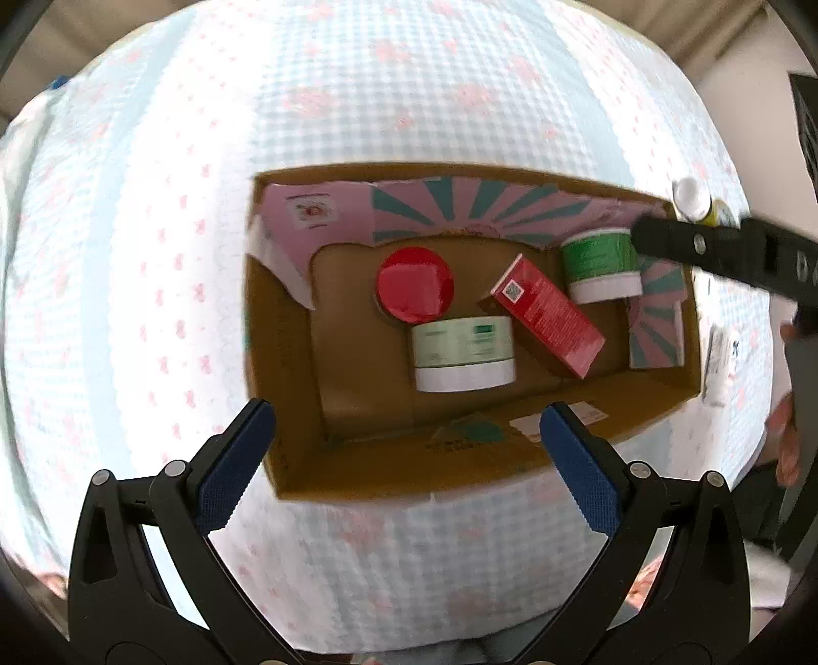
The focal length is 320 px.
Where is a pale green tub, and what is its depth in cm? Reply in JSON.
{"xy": [462, 353], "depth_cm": 18.1}
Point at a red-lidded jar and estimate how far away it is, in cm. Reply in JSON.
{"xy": [415, 284], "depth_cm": 20.4}
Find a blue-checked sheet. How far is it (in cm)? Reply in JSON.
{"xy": [388, 103], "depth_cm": 26.0}
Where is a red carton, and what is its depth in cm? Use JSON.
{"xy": [549, 314], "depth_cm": 21.9}
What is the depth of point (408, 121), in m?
0.26
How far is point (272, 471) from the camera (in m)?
0.13
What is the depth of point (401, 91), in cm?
26.3
